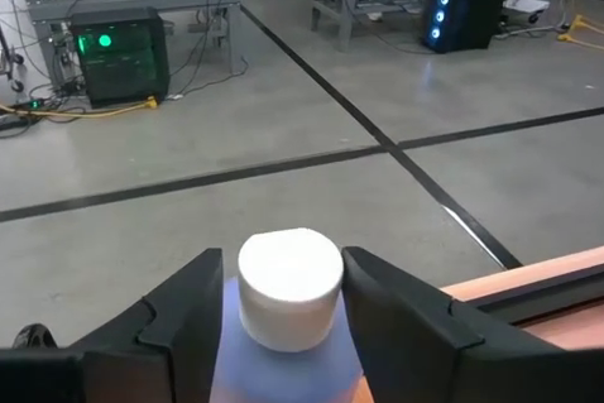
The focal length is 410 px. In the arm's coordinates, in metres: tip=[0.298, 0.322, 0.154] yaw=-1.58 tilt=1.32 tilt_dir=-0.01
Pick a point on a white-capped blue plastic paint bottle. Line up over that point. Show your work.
White-capped blue plastic paint bottle: at (288, 312)
Going straight down, the gripper lands at: (287, 267)
Error right in the image ~ -0.001 m
Error up in the image ~ -0.018 m
Image right, in the arm's axes = (cos(yaw), sin(yaw)) = (cos(-1.58), sin(-1.58)) = (-0.009, -1.000)
Image up, in the arm's axes = (-sin(yaw), cos(yaw)) = (1.000, -0.009)
Move = error right * image right + error up * image up = -0.001 * (-0.009, -1.000) + (-0.018) * (1.000, -0.009) = (-0.018, 0.001) m
Target = tip + move = (0.298, 0.322) + (-0.018, 0.001) = (0.280, 0.323) m
Length of the move = sqrt((-0.018)**2 + 0.001**2) = 0.018 m
Lined up before moving (within 0.02 m)? 0.018 < 0.02, so yes
